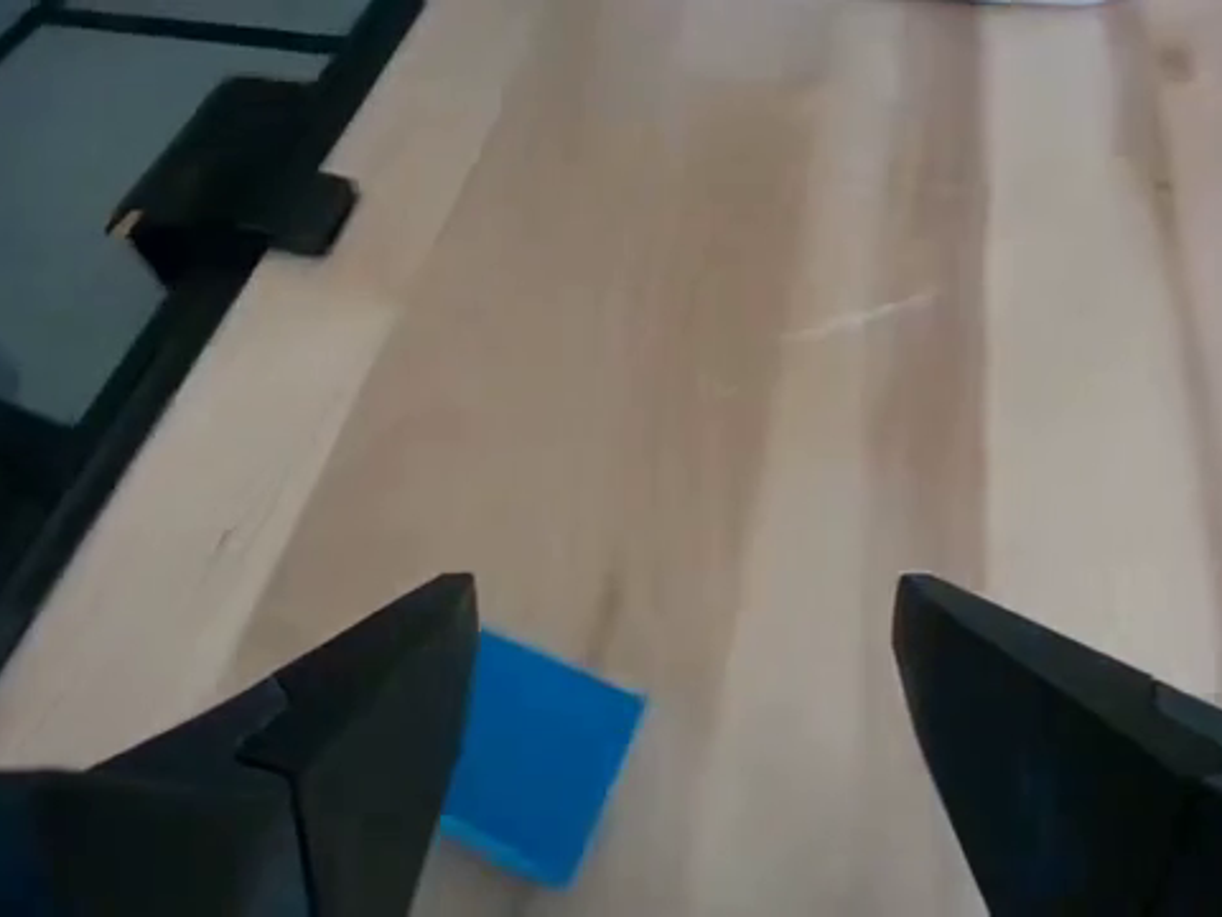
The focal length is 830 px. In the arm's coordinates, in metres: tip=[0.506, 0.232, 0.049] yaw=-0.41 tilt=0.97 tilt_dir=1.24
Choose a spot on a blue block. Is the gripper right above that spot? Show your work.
Blue block: pixel (540, 760)
Where the gripper would land: (694, 718)
Offset right in the picture ≈ -0.024 m
Offset up in the picture ≈ -0.013 m
Picture right, in the arm's axes = (cos(yaw), sin(yaw)) = (cos(-0.41), sin(-0.41)) = (0.917, -0.399)
Picture up, in the arm's axes = (-sin(yaw), cos(yaw)) = (0.399, 0.917)
Move = offset right × picture right + offset up × picture up = -0.024 × (0.917, -0.399) + (-0.013) × (0.399, 0.917) = (-0.027, -0.002) m
Target = tip + move = (0.506, 0.232) + (-0.027, -0.002) = (0.479, 0.230) m
Distance to move = √((-0.027)² + (-0.002)²) = 0.027 m
Lined up (within 0.02 m)? 0.027 ≥ 0.02, so no
